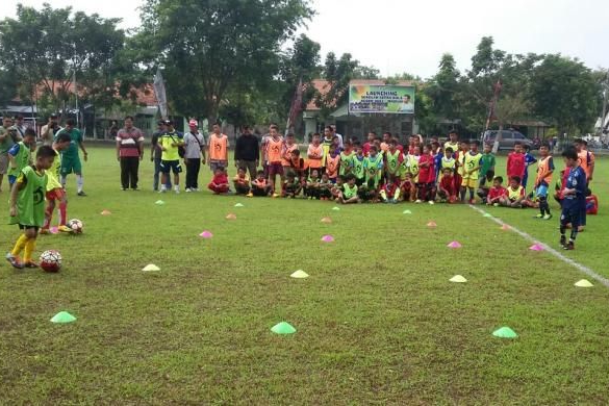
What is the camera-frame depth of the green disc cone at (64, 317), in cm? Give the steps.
Edge pixels: (50, 319), (76, 318)
Real span parallel to the image plane: about 22.2 cm
Span in pixels = sqrt((76 - 50)^2 + (319 - 318)^2) = 26 px
Focal length: about 640 px
Depth = focal length * real span / span in pixels = 640 * 22.2 / 26 = 546.5 cm
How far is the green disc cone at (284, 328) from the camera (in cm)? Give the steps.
Edge pixels: (270, 329), (296, 329)
Real span parallel to the image plane: about 21.2 cm
Span in pixels = 296 - 270 = 26 px
Depth = focal length * real span / span in pixels = 640 * 21.2 / 26 = 521.8 cm
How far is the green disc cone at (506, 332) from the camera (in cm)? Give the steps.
Edge pixels: (492, 333), (518, 335)
Real span parallel to the image plane: about 21.2 cm
Span in pixels = sqrt((518 - 492)^2 + (335 - 333)^2) = 26 px
Depth = focal length * real span / span in pixels = 640 * 21.2 / 26 = 521.8 cm
